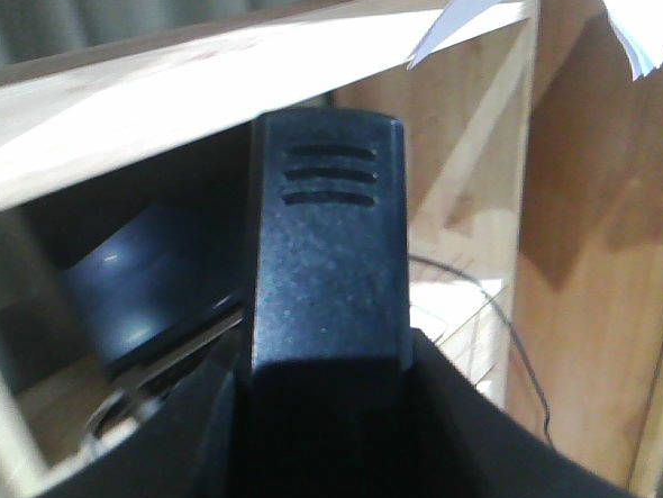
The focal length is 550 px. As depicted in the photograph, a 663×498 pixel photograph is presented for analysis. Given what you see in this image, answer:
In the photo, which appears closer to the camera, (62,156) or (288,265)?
(288,265)

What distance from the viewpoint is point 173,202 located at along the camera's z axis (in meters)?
0.629

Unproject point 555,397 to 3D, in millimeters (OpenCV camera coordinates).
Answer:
(404, 268, 1033)

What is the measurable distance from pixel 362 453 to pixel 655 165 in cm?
78.4

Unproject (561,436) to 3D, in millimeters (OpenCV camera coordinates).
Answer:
(425, 348, 1063)

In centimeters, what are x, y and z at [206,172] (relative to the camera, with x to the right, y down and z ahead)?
(-14.9, -9.0, 65.2)

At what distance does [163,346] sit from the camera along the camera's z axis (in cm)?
63.5

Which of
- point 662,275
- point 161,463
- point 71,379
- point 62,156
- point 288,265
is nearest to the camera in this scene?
point 161,463

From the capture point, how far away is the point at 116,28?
63.5 centimetres

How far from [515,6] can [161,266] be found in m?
0.455

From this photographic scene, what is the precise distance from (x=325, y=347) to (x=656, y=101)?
0.744 meters

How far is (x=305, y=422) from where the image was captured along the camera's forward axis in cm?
8.7

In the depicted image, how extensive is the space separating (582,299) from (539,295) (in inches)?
2.79

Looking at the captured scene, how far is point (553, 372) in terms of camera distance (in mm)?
1010

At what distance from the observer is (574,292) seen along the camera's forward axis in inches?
35.56

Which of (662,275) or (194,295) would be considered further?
(662,275)

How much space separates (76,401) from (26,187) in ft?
1.345

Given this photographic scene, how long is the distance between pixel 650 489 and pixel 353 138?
1208 millimetres

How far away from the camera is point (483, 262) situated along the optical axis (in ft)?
2.350

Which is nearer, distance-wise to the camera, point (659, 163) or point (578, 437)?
point (659, 163)

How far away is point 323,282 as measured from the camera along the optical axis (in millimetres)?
100

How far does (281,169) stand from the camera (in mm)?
105

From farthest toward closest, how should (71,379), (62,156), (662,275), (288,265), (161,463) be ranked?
(662,275), (71,379), (62,156), (288,265), (161,463)
